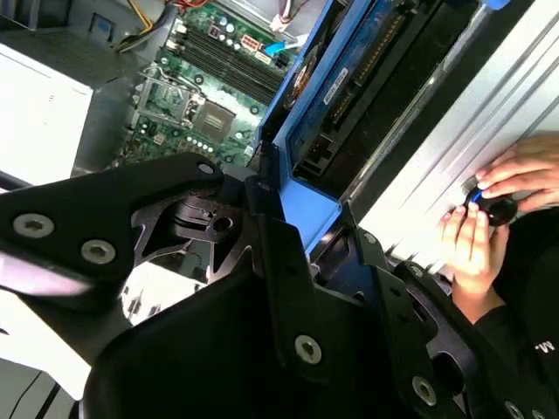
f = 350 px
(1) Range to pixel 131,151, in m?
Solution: Somewhere near 0.452 m.
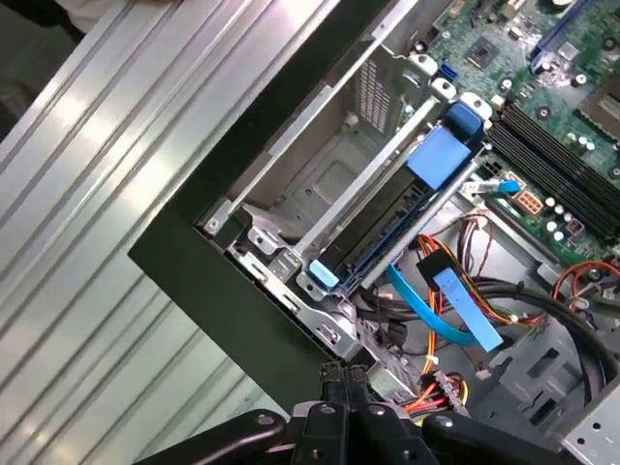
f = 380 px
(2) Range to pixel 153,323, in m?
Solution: Somewhere near 0.386 m.
